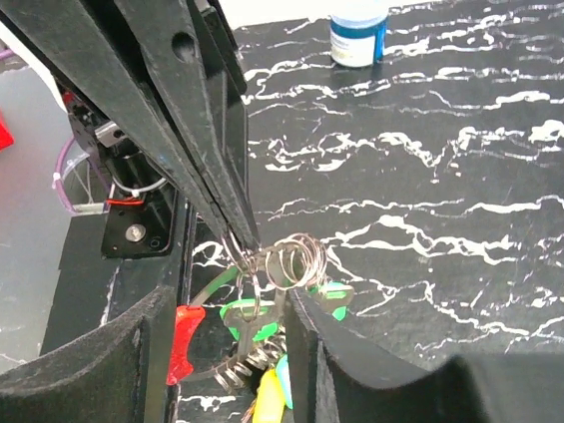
(1) What is the Euclidean distance from the gripper fingertips to the yellow key located at (269,413) (m)?
Solution: 0.185
